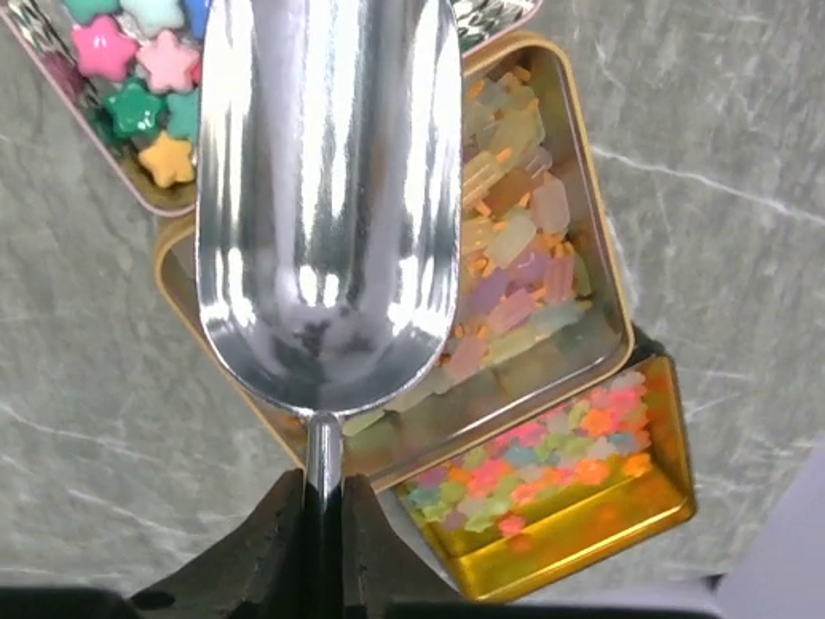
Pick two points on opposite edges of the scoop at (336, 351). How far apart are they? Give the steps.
True size: about 4.2 cm
Endpoints: (214, 351), (439, 351)
Size in the image = 439 - 214 = 225 px
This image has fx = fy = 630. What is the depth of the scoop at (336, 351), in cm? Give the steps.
Distance = focal length * true size / size in the image = 630 * 4.2 / 225 = 11.8 cm
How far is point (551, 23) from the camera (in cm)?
28.6
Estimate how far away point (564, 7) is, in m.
0.282
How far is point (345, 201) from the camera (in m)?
0.110
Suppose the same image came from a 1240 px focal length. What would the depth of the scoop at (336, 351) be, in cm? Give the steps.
Distance = focal length * true size / size in the image = 1240 * 4.2 / 225 = 23.1 cm
